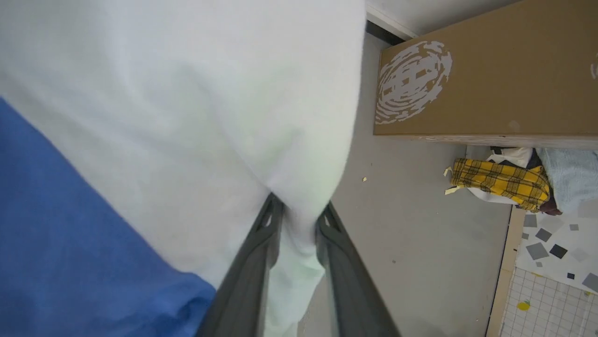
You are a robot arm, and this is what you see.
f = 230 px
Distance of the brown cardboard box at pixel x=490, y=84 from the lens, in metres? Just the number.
0.433
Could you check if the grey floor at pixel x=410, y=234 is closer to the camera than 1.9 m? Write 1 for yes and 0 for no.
1
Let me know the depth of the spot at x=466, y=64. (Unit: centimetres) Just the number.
46.9
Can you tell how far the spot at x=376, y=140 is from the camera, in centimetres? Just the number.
68.2
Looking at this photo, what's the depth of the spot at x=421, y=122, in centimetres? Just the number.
55.6
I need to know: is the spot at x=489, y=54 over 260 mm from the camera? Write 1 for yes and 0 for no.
1
